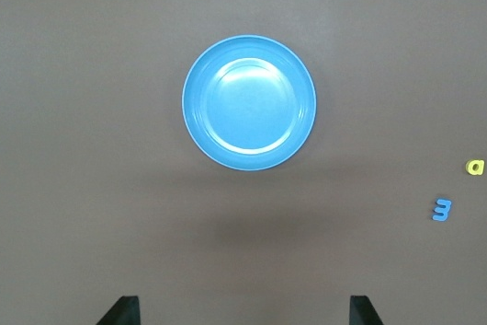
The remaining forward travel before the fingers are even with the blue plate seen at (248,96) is 0.390 m.
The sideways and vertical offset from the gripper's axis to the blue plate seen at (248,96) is 0.020 m left and 0.139 m up.
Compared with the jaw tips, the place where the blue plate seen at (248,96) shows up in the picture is higher.
